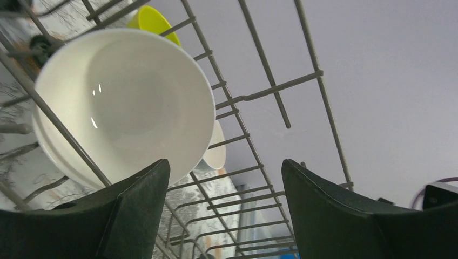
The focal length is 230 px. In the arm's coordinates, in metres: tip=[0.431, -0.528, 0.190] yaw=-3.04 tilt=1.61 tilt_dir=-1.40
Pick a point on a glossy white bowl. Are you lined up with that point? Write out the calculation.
Glossy white bowl: pixel (123, 86)
Spot straight below the gripper: (59, 212)
Gap right in the image ≈ -0.051 m, after correcting for the viewing angle (in raw pixels, the point is right of the landing spot)
Gap up in the image ≈ 0.060 m
Image right, in the arm's axes = (cos(yaw), sin(yaw)) = (cos(-3.04), sin(-3.04)) = (-0.995, -0.101)
Image up, in the arm's axes = (-sin(yaw), cos(yaw)) = (0.101, -0.995)
Move = gap right × image right + gap up × image up = -0.051 × (-0.995, -0.101) + 0.060 × (0.101, -0.995) = (0.057, -0.055) m
Target = tip + move = (0.431, -0.528) + (0.057, -0.055) = (0.488, -0.583) m
Distance to move = √(0.057² + (-0.055)²) = 0.079 m
Lined up (within 0.02 m)? 0.079 ≥ 0.02, so no
